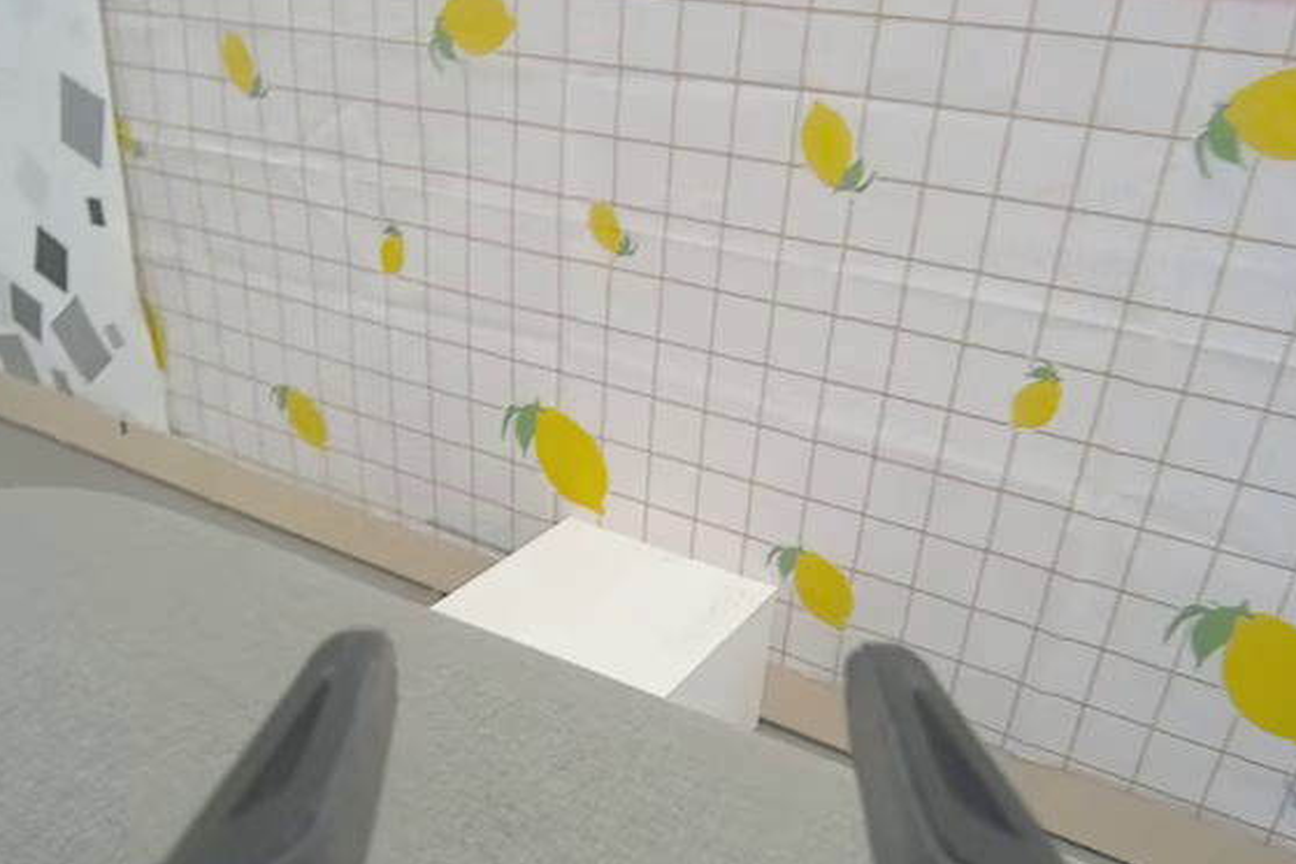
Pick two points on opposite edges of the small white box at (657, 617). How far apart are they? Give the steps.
Actual span ≈ 24.3 cm
Edge pixels: (505, 559), (769, 661)
Apparent span = √((769 − 505)² + (661 − 559)²) = 283 px
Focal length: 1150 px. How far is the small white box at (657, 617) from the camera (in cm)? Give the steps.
Depth = focal length × actual span ÷ apparent span = 1150 × 24.3 ÷ 283 = 98.7 cm
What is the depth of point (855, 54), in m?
0.777
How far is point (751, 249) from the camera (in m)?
0.875
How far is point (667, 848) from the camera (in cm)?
38.8
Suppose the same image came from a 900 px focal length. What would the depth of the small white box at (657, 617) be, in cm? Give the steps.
Depth = focal length × actual span ÷ apparent span = 900 × 24.3 ÷ 283 = 77.3 cm
